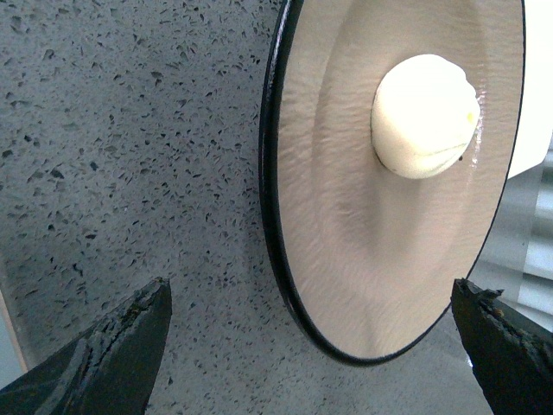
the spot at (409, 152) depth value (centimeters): 16
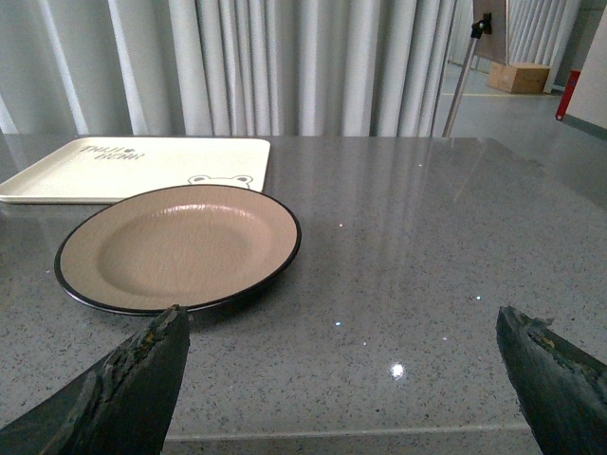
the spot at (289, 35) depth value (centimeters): 74
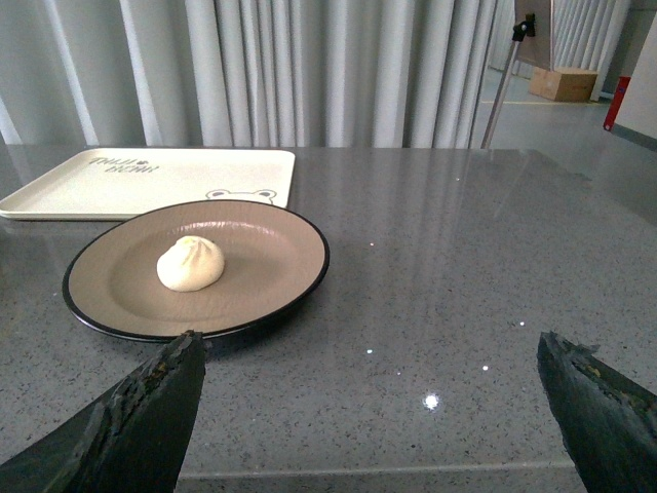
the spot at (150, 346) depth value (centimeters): 33
